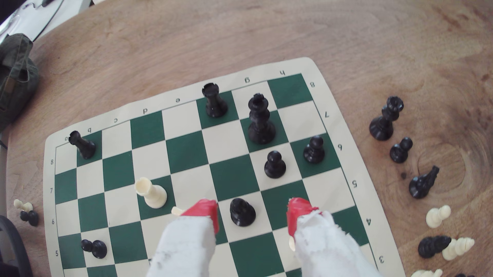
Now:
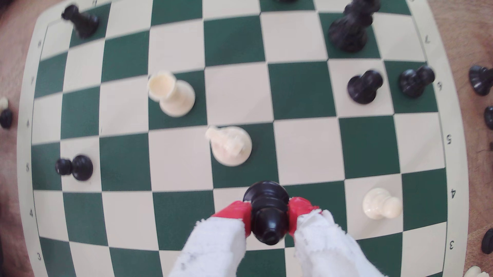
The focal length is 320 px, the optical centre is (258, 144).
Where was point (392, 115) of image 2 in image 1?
[301, 180]
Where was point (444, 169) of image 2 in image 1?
[354, 206]
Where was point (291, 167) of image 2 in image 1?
[234, 228]
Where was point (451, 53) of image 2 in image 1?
[350, 117]
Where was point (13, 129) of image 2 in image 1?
[40, 226]
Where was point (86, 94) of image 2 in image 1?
[95, 198]
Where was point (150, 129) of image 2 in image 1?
[141, 219]
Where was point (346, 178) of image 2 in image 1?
[273, 229]
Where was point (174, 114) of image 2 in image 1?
[155, 206]
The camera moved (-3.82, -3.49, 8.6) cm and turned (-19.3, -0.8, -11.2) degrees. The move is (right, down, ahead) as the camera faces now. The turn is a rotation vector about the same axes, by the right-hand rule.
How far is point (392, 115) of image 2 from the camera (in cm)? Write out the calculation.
Match in image 1: (301, 180)
Lens distortion: too large to triangulate
Estimated depth ≈ 17.6 cm
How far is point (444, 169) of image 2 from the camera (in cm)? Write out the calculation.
Match in image 1: (354, 206)
Lens distortion: too large to triangulate
Estimated depth ≈ 17.2 cm
